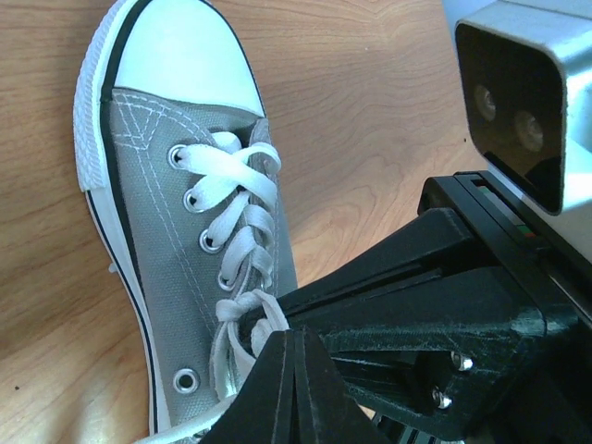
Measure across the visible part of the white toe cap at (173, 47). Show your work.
True size ≈ 5.1 cm
Edges: (127, 39), (246, 61)
Size in pixels = √((246 - 127)² + (61 - 39)²) = 121 px
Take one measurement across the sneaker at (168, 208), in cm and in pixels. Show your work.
True size ≈ 7.3 cm
Edges: (97, 229), (276, 178)
Size in pixels = √((276 - 97)² + (229 - 178)²) = 186 px
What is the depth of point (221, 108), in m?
0.145
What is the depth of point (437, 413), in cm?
11.3
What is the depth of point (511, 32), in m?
0.073
